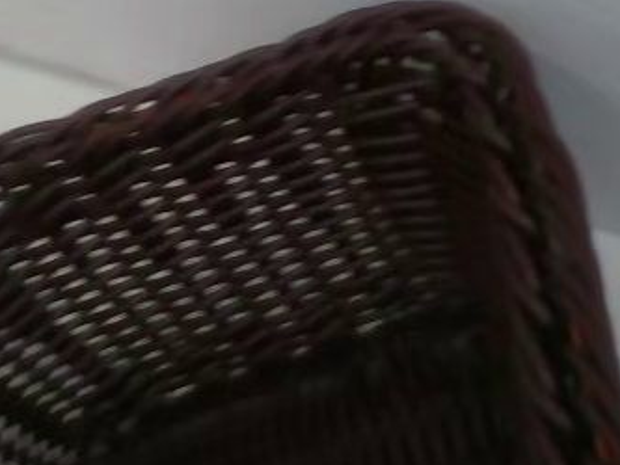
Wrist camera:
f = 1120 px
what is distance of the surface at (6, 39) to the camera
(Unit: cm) 49.9 cm from the camera.
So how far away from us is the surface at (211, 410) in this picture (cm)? Close to 36.2 cm.
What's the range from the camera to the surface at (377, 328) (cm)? 35.5 cm.
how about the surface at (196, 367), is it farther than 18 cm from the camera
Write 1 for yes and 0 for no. 1
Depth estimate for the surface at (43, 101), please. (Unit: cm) Close to 48.6 cm.
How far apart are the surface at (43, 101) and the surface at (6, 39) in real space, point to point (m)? approx 0.036 m
